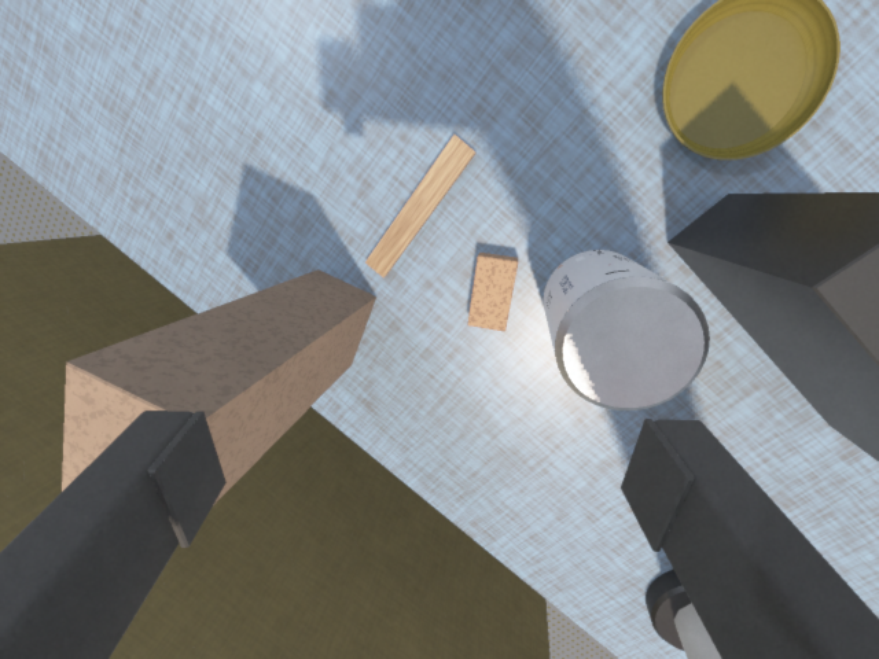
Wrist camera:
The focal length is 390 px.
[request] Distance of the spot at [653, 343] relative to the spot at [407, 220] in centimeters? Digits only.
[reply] 19.2
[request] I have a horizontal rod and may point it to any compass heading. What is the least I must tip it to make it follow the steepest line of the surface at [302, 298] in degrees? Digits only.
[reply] 90
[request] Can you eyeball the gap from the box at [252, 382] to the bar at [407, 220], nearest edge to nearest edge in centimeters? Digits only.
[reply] 2.0
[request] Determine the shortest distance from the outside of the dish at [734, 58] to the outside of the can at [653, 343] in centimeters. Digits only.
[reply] 7.3
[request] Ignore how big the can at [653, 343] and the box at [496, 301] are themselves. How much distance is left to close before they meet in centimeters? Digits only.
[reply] 2.4
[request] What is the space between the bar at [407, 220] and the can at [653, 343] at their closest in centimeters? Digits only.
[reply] 10.0
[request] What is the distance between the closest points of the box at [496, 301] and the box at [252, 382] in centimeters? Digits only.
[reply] 8.1
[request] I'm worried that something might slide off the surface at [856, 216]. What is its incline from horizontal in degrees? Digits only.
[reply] 90
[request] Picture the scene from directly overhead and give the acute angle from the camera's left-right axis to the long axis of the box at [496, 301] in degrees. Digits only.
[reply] 83
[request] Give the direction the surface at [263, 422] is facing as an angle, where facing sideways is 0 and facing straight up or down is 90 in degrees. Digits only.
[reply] 0
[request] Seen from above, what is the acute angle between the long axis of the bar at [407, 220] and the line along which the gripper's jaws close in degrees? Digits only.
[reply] 54
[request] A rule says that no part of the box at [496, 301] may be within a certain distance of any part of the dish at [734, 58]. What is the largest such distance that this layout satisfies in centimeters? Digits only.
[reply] 12.1
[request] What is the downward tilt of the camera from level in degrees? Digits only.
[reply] 68
